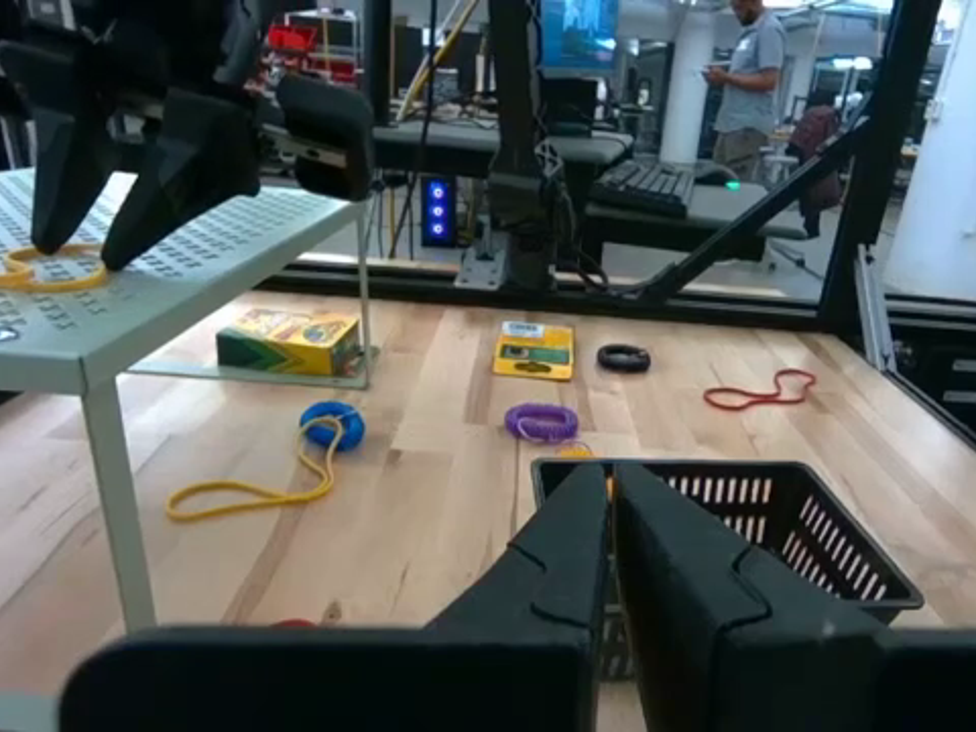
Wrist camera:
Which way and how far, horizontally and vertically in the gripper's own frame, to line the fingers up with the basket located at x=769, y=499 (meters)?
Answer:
Move 0.114 m right and 0.141 m down.
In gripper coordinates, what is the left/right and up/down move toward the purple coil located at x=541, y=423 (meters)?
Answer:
Shift 0.018 m left and 0.151 m down.
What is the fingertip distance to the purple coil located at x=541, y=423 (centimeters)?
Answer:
Approximately 39.0 cm.
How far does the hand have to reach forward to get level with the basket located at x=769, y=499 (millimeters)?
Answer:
Around 232 mm forward.
